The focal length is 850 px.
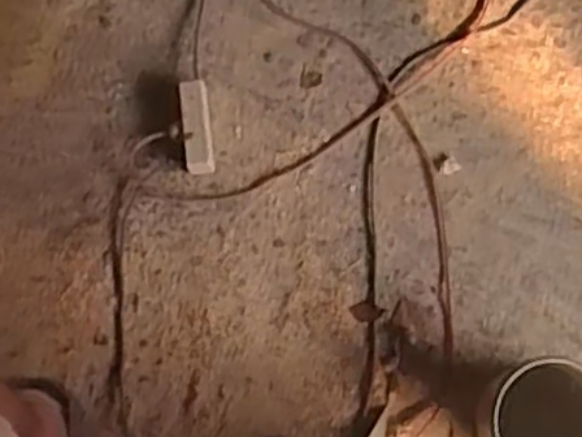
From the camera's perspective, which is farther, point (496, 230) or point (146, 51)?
point (146, 51)

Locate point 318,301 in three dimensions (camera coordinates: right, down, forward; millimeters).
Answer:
(50, 137, 1440)

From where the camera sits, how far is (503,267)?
1444mm

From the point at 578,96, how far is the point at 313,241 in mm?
561

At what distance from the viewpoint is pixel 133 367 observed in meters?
1.45

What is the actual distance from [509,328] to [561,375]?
6.98 inches

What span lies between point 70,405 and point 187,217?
34.4cm

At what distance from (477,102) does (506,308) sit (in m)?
0.38

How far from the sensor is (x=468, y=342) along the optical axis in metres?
1.40

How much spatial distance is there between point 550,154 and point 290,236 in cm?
48.9

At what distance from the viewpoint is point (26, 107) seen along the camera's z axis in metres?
1.61

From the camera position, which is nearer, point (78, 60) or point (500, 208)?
point (500, 208)

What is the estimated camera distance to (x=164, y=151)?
152.5 centimetres

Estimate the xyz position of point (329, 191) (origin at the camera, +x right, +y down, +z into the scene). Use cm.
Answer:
(6.9, -4.8, 150.1)

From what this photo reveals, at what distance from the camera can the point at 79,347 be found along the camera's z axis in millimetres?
1469

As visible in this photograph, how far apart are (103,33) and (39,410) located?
709 mm

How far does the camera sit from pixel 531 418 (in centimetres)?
121.4

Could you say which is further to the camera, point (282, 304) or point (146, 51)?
point (146, 51)

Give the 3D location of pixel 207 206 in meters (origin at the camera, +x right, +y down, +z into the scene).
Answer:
(-0.141, -0.023, 1.493)

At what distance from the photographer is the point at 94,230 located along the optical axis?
4.948 feet

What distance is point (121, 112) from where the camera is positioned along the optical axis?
1574mm
